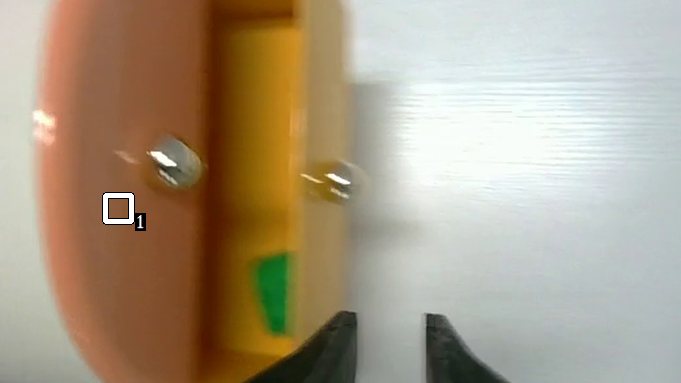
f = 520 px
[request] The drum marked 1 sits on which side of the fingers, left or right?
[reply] left
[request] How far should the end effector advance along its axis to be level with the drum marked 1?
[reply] around 5.1 centimetres
